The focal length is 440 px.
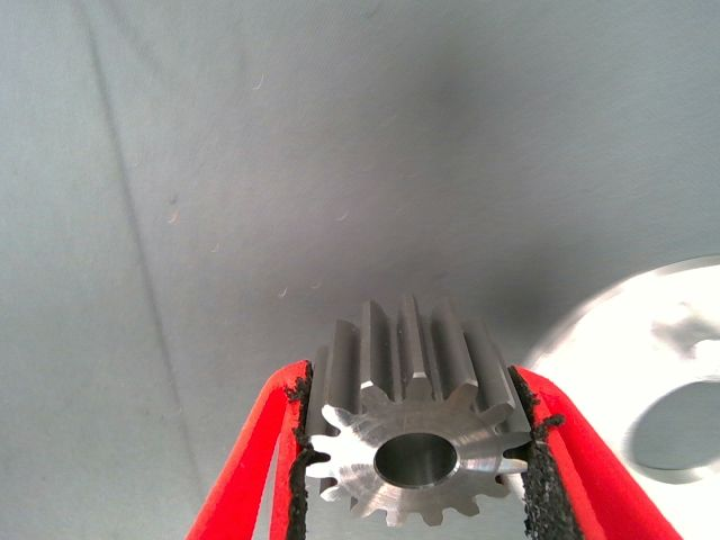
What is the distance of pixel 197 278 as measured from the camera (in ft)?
0.487

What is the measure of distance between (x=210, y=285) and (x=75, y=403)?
81 millimetres

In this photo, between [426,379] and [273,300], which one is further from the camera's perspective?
[273,300]

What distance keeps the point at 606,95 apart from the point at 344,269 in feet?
0.306

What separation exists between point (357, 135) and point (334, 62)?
21mm

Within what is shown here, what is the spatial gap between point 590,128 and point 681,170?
3.2 cm

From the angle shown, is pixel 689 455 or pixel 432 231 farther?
pixel 689 455

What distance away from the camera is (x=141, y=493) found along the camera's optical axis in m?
0.189

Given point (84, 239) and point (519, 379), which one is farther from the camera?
point (84, 239)

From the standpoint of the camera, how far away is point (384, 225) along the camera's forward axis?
140 millimetres

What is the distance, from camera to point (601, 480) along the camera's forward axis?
6.7 cm

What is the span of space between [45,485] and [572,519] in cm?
22.0

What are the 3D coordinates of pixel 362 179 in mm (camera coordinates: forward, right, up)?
(134, -1, 29)

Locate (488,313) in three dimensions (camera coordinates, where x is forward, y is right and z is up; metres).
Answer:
(0.151, 0.042, -0.013)

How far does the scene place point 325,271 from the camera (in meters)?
0.146

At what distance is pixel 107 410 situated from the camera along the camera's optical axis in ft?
0.564

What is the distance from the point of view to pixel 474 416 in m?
0.075

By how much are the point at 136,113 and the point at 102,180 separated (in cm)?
2.5

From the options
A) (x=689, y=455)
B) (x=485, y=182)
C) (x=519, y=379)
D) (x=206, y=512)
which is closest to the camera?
(x=206, y=512)

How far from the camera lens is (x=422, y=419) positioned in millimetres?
75

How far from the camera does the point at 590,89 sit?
0.403 feet

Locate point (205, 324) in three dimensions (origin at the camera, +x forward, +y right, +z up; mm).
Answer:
(155, -58, -18)

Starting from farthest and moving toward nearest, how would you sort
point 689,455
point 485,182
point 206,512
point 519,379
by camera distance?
point 689,455
point 485,182
point 519,379
point 206,512
